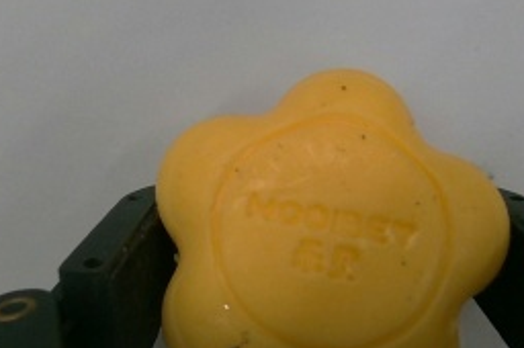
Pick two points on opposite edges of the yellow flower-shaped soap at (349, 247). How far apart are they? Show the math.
Actual size ~ 5.2 cm
Opposite edges: (161, 207), (489, 278)
Size in pixels = sqrt((489 - 161)**2 + (278 - 207)**2) = 336 px
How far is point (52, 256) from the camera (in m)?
0.10
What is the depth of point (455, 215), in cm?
6.5
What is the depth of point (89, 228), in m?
0.11
